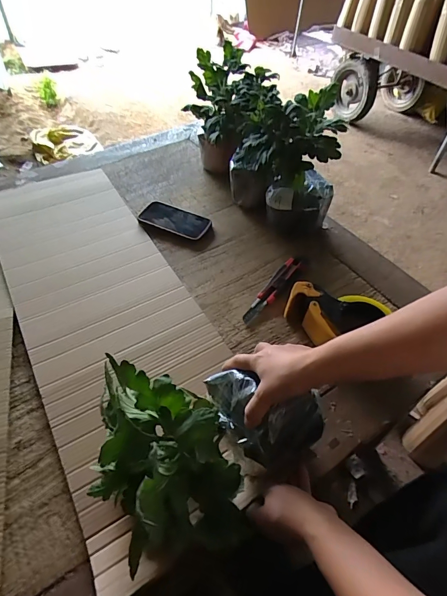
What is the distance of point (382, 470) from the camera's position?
1.02 meters

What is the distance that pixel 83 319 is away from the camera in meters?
0.65

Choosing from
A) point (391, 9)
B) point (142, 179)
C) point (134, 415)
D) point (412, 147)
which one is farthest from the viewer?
point (412, 147)

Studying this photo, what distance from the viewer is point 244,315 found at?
2.123ft

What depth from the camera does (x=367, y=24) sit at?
2.09 metres

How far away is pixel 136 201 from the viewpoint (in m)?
0.85

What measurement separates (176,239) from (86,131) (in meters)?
1.61

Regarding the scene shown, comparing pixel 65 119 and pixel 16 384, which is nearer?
pixel 16 384

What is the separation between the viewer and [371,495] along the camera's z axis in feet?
3.29

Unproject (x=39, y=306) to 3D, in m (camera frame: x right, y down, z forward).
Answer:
(-0.329, 0.016, 0.647)

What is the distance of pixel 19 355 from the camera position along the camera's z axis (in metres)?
0.59

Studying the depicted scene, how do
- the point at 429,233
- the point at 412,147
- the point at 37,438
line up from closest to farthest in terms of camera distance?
the point at 37,438 → the point at 429,233 → the point at 412,147

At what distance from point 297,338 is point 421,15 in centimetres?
201.3

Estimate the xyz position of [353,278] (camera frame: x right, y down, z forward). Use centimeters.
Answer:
(25.4, -3.8, 70.7)

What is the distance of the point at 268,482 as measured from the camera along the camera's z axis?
1.362ft

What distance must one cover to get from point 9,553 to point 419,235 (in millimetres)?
1926

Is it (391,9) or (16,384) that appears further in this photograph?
(391,9)

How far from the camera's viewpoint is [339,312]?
58.6 centimetres

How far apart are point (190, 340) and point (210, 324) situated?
0.149 feet

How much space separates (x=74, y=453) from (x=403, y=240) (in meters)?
1.75

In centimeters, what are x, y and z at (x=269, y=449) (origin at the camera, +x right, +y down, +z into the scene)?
(5.1, 17.0, 40.6)

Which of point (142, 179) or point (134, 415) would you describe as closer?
point (134, 415)

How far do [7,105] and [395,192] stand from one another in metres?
2.22
